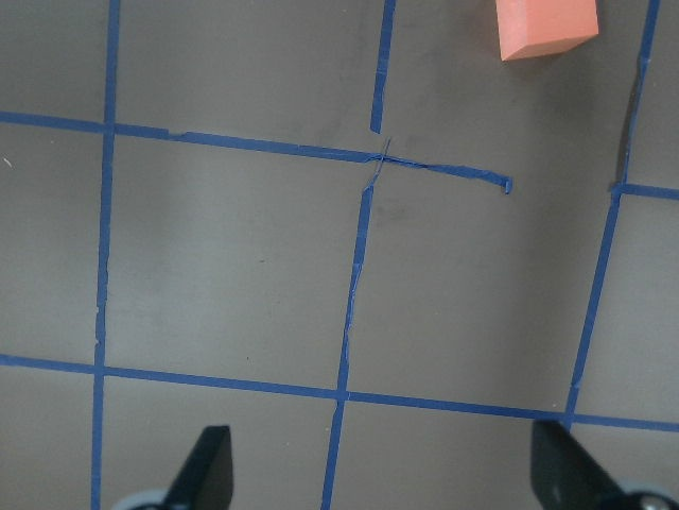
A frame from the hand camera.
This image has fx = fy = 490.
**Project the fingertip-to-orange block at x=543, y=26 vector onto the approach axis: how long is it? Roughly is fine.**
252mm

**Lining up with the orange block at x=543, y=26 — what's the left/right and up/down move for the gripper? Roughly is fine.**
145mm right and 215mm up

